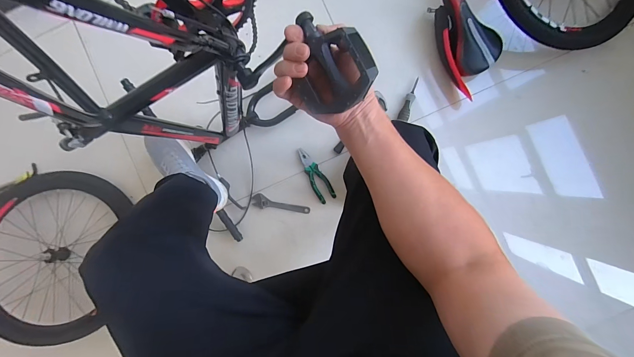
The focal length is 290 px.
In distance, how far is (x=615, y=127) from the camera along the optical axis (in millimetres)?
1150

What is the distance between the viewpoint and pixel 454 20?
795 millimetres

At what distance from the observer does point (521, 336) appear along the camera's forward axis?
0.669ft

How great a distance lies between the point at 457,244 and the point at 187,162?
0.69 meters

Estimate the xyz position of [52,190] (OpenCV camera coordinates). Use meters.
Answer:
(-0.858, 0.038, 0.939)

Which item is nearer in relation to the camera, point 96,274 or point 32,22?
point 96,274

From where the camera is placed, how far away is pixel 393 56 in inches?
35.96

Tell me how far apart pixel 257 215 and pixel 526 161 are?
2079mm

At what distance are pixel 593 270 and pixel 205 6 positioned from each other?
107.51 inches

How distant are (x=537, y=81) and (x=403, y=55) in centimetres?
118.2

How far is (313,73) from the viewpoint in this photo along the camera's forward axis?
1.207 ft

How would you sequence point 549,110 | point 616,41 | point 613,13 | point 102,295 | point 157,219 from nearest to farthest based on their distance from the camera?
point 102,295 → point 157,219 → point 613,13 → point 616,41 → point 549,110

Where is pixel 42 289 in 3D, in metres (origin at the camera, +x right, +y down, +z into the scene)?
(-0.841, 0.340, 0.886)

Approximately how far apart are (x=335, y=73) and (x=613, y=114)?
4.629 feet

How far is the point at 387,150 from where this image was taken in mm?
348

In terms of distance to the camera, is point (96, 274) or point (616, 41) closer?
point (96, 274)

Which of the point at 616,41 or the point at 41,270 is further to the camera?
the point at 616,41

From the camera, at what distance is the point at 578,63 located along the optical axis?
1285 mm

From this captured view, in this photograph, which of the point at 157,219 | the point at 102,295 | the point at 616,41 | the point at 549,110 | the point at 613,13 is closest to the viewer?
the point at 102,295

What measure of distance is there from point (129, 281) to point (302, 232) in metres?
0.56

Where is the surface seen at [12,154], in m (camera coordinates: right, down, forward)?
(-1.306, -0.103, 1.243)

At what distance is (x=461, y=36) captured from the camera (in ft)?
2.61

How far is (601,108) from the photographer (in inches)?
47.61
